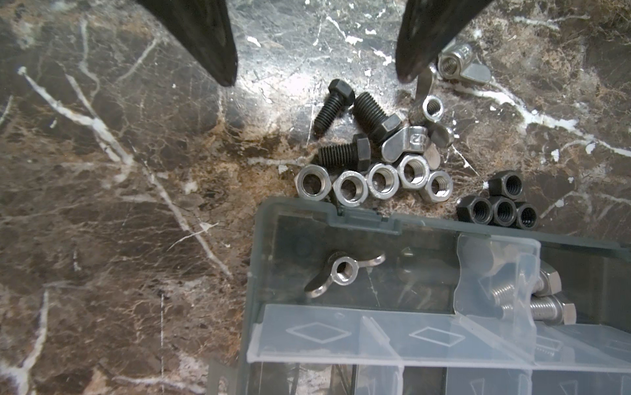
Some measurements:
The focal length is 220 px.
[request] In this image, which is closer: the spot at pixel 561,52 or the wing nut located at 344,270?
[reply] the wing nut located at 344,270
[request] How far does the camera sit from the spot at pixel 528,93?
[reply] 8 inches
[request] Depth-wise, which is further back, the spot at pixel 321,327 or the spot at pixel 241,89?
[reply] the spot at pixel 241,89
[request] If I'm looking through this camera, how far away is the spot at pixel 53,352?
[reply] 5 inches
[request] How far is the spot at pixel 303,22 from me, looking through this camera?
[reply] 6 inches
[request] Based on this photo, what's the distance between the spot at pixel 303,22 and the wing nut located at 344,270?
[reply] 7 inches
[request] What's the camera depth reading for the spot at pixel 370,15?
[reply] 7 inches
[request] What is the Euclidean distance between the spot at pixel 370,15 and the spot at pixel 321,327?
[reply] 8 inches
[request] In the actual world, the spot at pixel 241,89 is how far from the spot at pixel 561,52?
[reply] 11 inches
